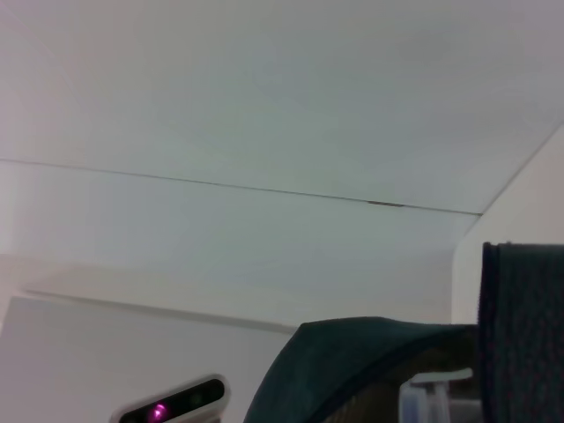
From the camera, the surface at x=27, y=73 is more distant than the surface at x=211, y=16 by 7.8 centimeters.
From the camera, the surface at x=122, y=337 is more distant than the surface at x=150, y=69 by 80.6 centimeters.
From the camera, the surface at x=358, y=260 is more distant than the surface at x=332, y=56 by 36.0 centimeters.
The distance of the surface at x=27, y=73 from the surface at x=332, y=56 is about 26.9 centimeters.
